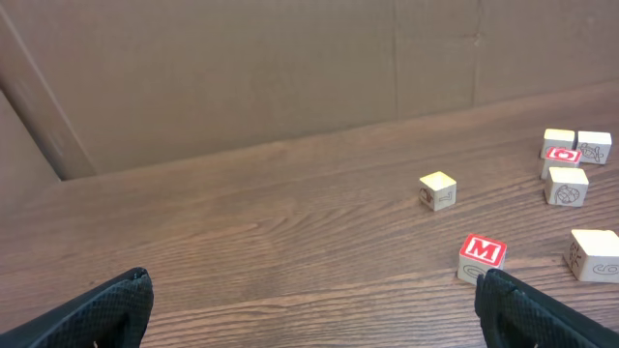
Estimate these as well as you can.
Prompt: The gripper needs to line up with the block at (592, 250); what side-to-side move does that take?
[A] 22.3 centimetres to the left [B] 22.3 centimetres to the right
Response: [B]

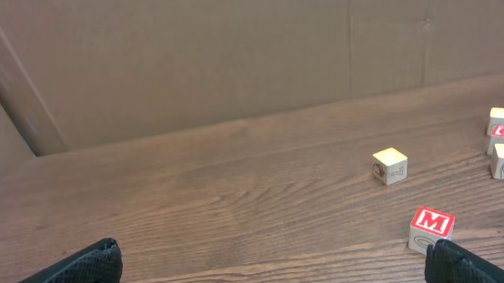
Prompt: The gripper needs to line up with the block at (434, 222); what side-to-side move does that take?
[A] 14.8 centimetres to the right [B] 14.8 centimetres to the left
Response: [A]

